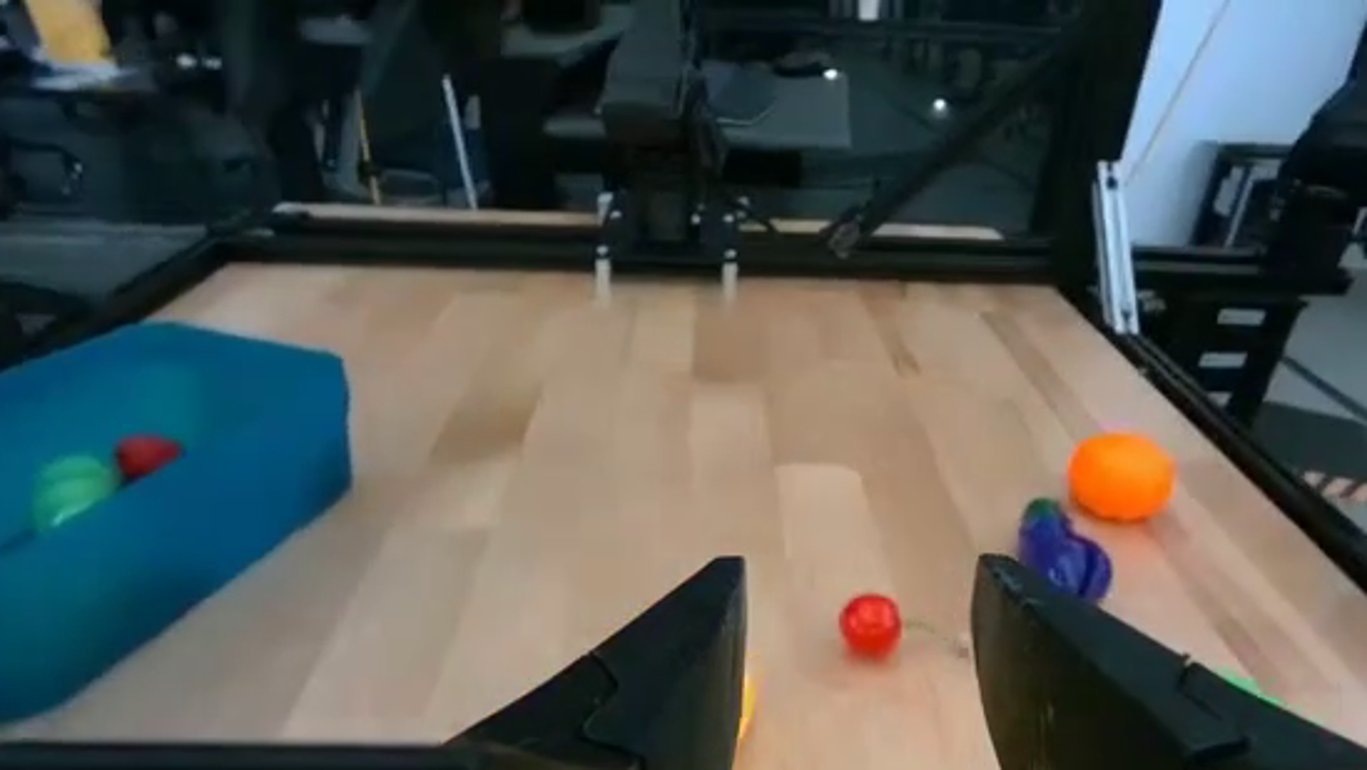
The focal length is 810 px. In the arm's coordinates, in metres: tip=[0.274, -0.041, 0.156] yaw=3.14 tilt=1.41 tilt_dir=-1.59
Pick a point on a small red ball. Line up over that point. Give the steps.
Small red ball: pixel (870, 621)
Spot straight below the gripper: below the picture
Gap right in the picture ~ 0.034 m
Gap up in the picture ~ 0.160 m
Picture right, in the arm's axes = (cos(yaw), sin(yaw)) = (cos(3.14), sin(3.14)) = (-1.000, 0.002)
Picture up, in the arm's axes = (-sin(yaw), cos(yaw)) = (-0.002, -1.000)
Move = gap right * picture right + gap up * picture up = 0.034 * (-1.000, 0.002) + 0.160 * (-0.002, -1.000) = (-0.034, -0.160) m
Target = tip + move = (0.274, -0.041) + (-0.034, -0.160) = (0.240, -0.201) m
Distance to move = sqrt((-0.034)**2 + (-0.160)**2) = 0.164 m
Already lined up (within 0.02 m)? 0.164 >= 0.02, so no
